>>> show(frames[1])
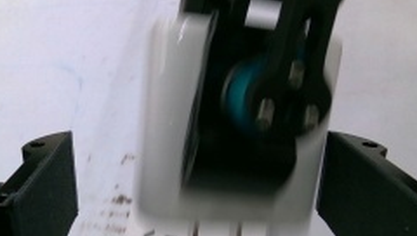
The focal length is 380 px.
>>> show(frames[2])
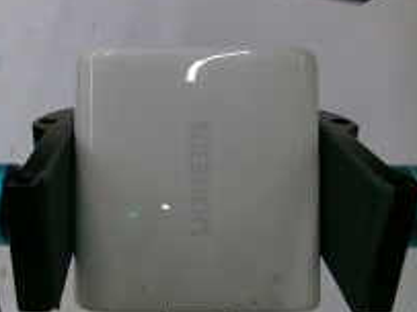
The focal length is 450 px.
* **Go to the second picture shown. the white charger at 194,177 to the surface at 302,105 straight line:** 0.022 m
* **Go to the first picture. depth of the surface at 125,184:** 0.276 m
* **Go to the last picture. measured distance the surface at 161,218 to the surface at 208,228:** 0.008 m
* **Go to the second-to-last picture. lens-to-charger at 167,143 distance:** 0.127 m
